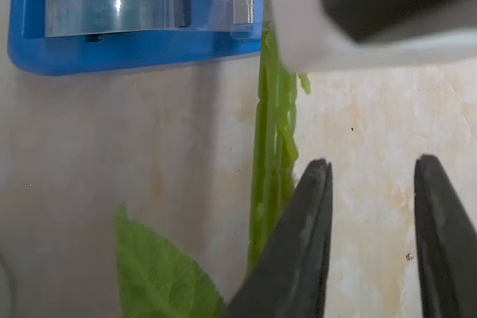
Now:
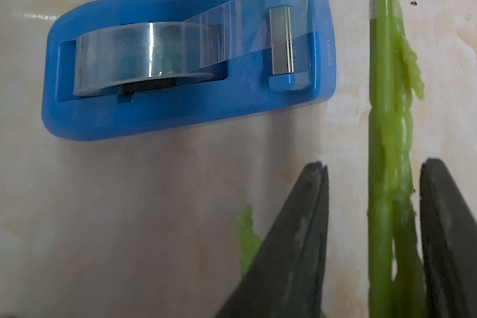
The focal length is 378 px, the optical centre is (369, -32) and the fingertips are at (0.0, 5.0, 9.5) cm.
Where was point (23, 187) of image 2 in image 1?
out of view
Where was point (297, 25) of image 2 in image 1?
out of view
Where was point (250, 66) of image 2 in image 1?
[212, 16]
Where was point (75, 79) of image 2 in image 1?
[46, 23]
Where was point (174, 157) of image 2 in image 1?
[135, 96]
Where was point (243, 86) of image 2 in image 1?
[204, 33]
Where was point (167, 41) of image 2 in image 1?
out of view
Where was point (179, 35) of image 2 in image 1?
out of view
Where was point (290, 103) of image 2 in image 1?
[247, 51]
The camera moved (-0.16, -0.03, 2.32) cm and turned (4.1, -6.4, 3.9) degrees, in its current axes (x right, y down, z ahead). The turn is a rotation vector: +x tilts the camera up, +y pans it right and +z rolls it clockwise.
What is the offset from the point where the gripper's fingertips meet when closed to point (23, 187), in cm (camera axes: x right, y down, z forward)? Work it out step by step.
Same point in image 1: out of view, so can't triangulate
Estimated depth ≈ 19.9 cm
Right of the camera ≈ -18.2 cm
Down from the camera ≈ 10.9 cm
From the fingertips = (right, down, depth) - fingertips = (-18.2, 10.9, 19.9) - (0.0, 5.0, 9.5) = (-18.2, 5.9, 10.4) cm
Would the fingertips close on that exact spot? no
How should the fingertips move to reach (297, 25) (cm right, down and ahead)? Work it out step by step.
Same point in image 1: out of view, so can't triangulate
Estimated depth ≈ 15.7 cm
Right of the camera ≈ -3.0 cm
Down from the camera ≈ 2.2 cm
From the fingertips = (right, down, depth) - fingertips = (-3.0, 2.2, 15.7) - (0.0, 5.0, 9.5) = (-3.0, -2.8, 6.2) cm
Would the fingertips close on that exact spot? no
